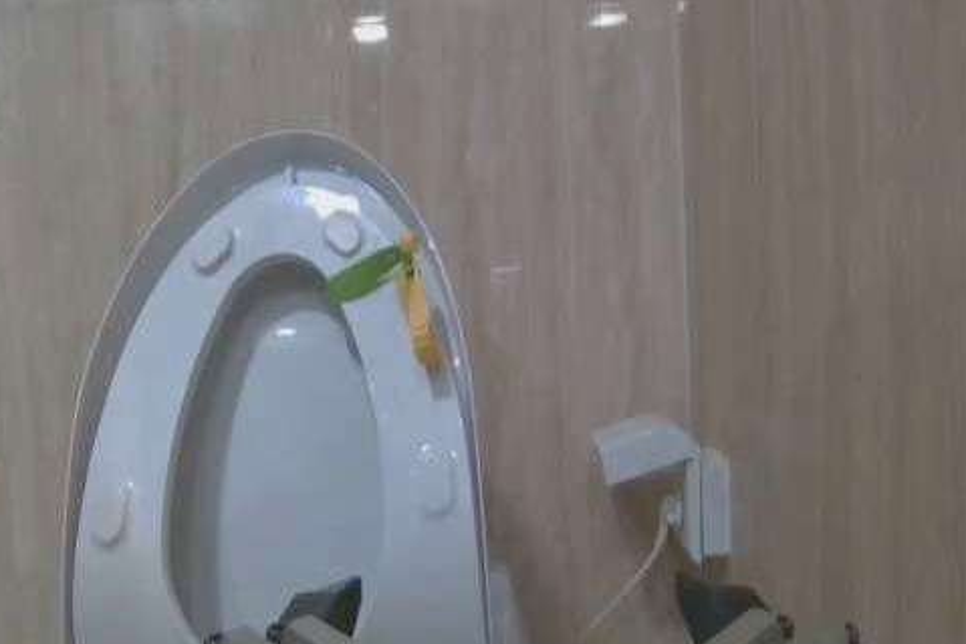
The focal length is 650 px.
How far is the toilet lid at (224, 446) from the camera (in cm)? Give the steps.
Actual span: about 37.1 cm
Edge pixels: (71, 458), (475, 429)
Span in the image = sqrt((475 - 71)^2 + (458 - 429)^2) = 405 px
Distance = focal length * actual span / span in the image = 650 * 37.1 / 405 = 59.5 cm
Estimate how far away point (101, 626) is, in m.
0.578
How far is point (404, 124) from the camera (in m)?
0.921
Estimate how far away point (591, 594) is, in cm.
95.1
